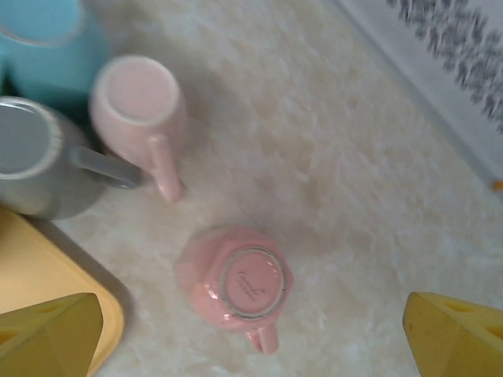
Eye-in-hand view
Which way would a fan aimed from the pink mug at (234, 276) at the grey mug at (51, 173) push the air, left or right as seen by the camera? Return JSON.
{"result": "left"}
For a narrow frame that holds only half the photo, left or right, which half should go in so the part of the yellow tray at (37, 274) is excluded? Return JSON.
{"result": "right"}
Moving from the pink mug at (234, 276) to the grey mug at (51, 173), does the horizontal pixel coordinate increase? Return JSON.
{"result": "no"}
